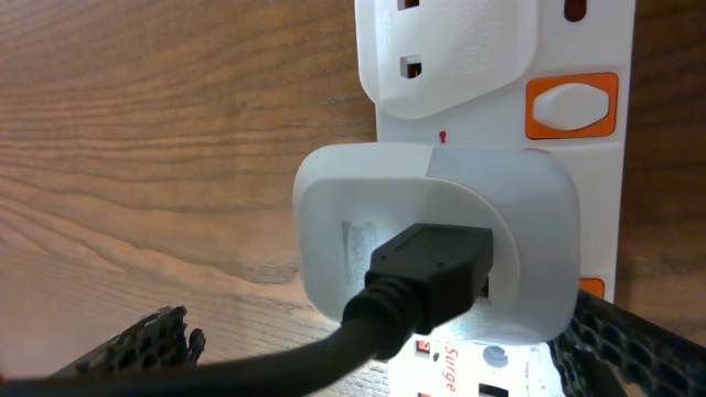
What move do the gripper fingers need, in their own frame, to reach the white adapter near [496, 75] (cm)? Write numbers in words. Right: four centimetres, up: six centimetres, forward: two centimetres
